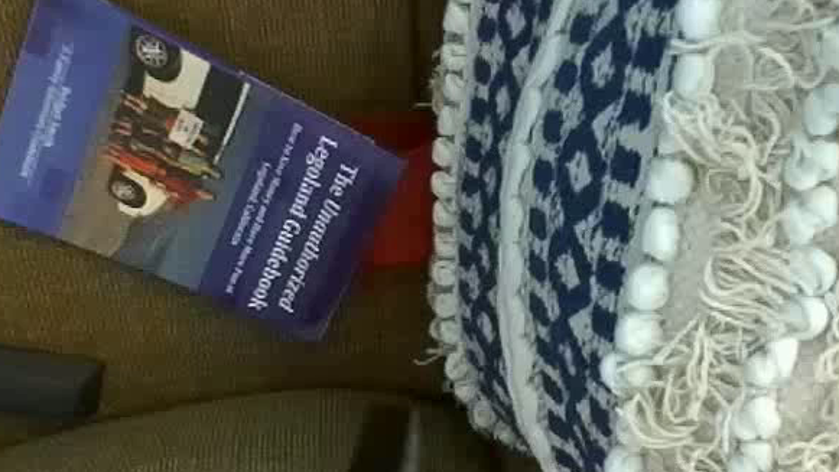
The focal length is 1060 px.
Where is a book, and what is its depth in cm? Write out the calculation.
Pixel: (159, 162)
Edge pixels: (7, 89), (371, 233)
Span in the image = √((371 - 7)² + (233 - 89)²) = 391 px
True span ≈ 23.0 cm
Distance = focal length × true span / span in the image = 1060 × 23.0 / 391 = 62.4 cm
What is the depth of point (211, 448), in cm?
69.0
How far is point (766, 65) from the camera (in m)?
0.351
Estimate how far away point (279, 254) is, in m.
0.680
